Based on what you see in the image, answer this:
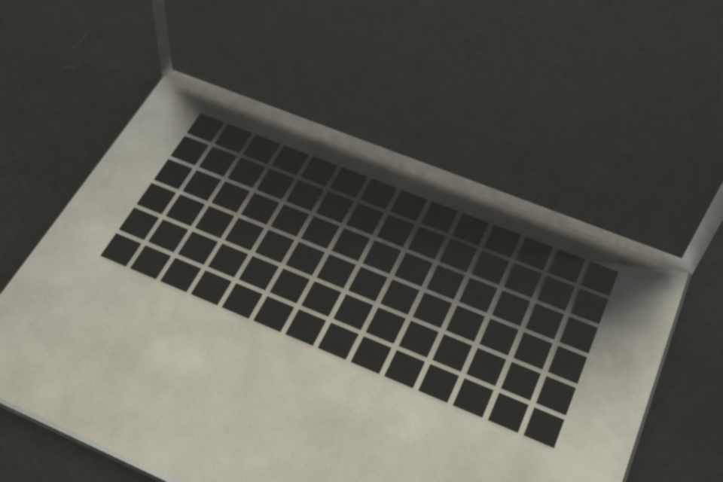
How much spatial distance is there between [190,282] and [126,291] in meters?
0.035

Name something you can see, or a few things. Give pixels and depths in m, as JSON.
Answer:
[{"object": "laptop", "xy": [381, 243], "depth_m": 0.545}]

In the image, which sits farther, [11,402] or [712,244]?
[712,244]

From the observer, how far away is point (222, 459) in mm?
479

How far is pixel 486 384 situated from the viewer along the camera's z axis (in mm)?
502

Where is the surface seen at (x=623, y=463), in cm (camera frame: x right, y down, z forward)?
(12.9, 11.0, 48.1)

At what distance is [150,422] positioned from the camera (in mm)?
489

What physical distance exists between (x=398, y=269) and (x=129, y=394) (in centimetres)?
15.7

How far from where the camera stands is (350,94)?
0.551m

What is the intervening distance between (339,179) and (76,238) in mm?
152

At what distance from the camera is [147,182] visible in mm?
566

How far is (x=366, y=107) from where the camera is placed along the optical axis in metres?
0.553

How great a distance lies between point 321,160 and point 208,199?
0.070m

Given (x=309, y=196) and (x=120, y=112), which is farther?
(x=120, y=112)

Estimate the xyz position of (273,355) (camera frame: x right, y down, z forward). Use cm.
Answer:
(-4.6, 5.9, 50.9)

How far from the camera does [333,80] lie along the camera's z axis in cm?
54.9

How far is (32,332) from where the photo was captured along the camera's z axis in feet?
1.686

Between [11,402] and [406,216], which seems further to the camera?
[406,216]
